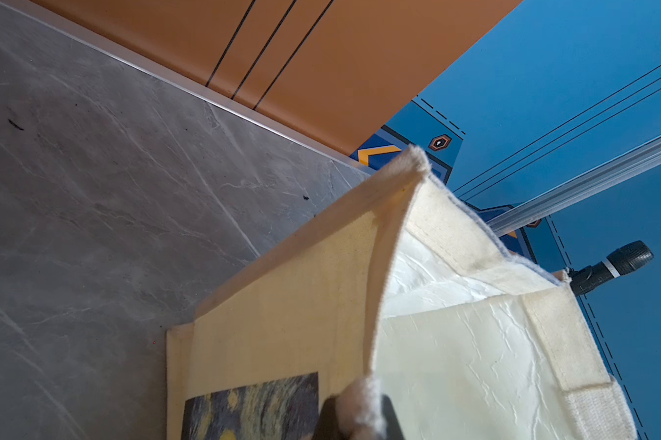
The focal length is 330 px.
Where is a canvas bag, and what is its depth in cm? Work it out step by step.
Position in the image: (524, 426)
Edge pixels: (167, 337), (591, 337)
Size in the image = 591 - 167 = 424 px
True size ~ 34.7 cm
Distance from the camera = focal length * true size / size in the image = 330 * 34.7 / 424 = 27.0 cm
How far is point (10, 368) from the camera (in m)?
0.224
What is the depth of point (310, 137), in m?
0.592
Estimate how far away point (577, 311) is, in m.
0.250
